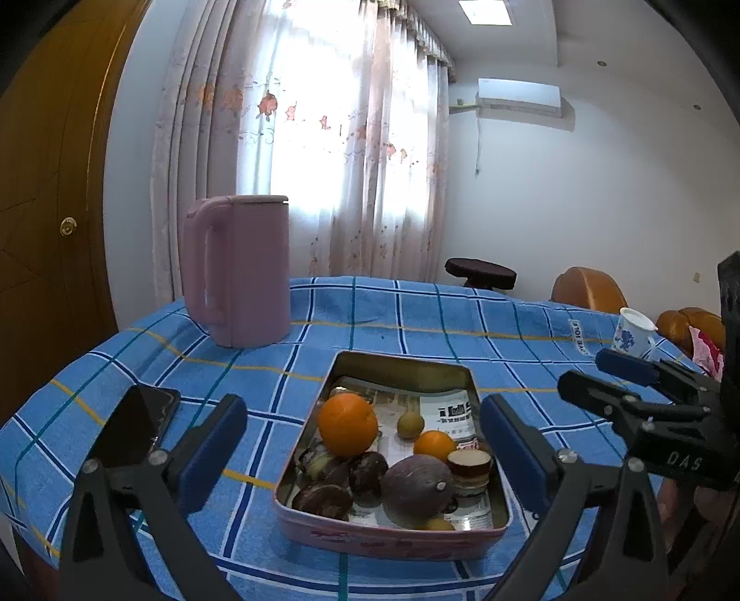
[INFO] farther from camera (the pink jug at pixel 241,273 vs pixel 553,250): Pixel 553,250.
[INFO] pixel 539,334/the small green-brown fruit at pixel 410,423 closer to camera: The small green-brown fruit at pixel 410,423.
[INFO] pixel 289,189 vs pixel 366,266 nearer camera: Pixel 289,189.
